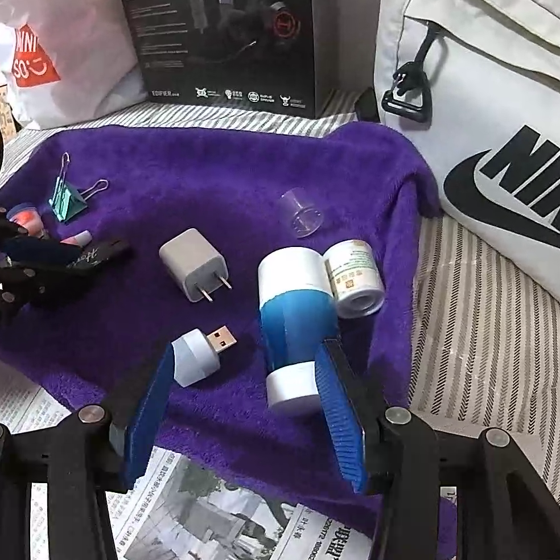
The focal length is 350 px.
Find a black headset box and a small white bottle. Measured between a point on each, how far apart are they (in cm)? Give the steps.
Black headset box: pixel (221, 2), depth ≈ 26.0 cm
Small white bottle: pixel (355, 278), depth ≈ 16.2 cm
Difference in the image plane ≈ 25.6 cm
Depth difference = 26.0 − 16.2 = 9.8 cm
Distance = √(difference in the image plane² + depth difference²) = √(25.6² + 9.8²) = 27.4 cm
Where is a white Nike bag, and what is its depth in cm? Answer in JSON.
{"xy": [534, 144], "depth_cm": 13.3}
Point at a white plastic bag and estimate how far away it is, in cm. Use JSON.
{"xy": [50, 19], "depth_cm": 25.6}
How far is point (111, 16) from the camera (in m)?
0.305
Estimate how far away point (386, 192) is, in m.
0.204
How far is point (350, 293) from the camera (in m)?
0.160
